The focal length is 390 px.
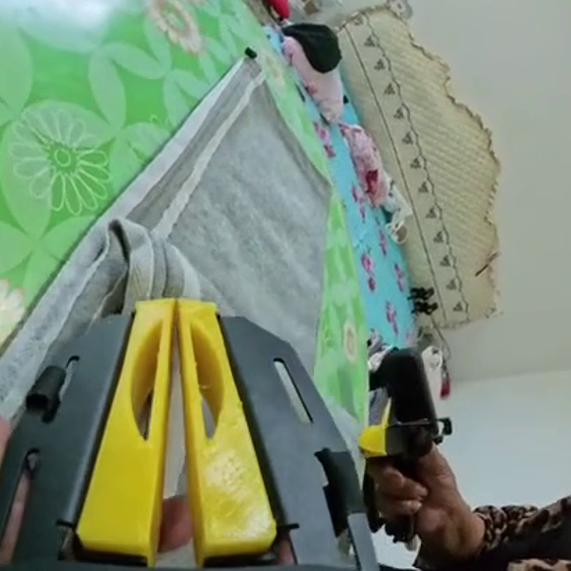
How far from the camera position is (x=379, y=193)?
2774 mm

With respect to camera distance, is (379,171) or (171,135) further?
(379,171)

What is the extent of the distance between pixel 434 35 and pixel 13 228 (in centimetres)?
350.4

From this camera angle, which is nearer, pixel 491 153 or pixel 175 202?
pixel 175 202

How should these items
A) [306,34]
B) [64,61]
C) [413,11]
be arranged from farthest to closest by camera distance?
[413,11], [306,34], [64,61]

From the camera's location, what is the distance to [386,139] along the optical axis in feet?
10.02

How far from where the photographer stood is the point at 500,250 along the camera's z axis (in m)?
3.12

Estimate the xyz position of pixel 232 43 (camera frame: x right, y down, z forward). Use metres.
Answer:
(-0.060, -0.379, 0.549)

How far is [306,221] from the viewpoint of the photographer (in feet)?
1.98

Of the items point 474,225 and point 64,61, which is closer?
point 64,61

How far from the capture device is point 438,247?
324.7 cm

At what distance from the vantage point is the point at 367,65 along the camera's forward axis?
9.489ft

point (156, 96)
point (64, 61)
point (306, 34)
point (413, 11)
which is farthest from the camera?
point (413, 11)

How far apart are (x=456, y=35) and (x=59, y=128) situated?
3454mm

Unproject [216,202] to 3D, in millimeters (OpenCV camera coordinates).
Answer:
(-70, -88, 400)

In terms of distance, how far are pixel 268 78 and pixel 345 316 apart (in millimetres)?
430

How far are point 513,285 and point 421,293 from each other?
0.83 meters

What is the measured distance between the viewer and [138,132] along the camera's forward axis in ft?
1.07

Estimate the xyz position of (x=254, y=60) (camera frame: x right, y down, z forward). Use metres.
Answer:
(-0.028, -0.345, 0.551)

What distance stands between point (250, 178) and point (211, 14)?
296mm

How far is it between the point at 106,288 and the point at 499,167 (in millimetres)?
3386

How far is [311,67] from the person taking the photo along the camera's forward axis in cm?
211.7

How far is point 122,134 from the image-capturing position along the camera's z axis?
0.31 metres
